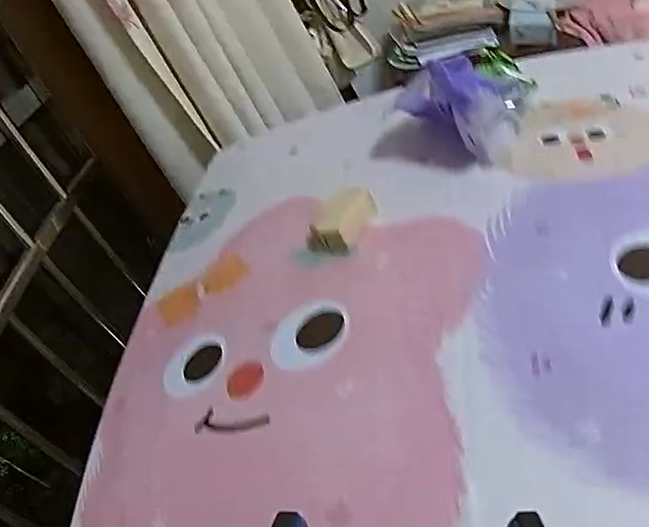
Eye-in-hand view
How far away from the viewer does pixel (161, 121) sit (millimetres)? 800mm
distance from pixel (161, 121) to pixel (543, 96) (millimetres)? 550mm
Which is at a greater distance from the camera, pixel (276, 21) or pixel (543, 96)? pixel (276, 21)
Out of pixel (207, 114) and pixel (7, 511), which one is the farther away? pixel (207, 114)
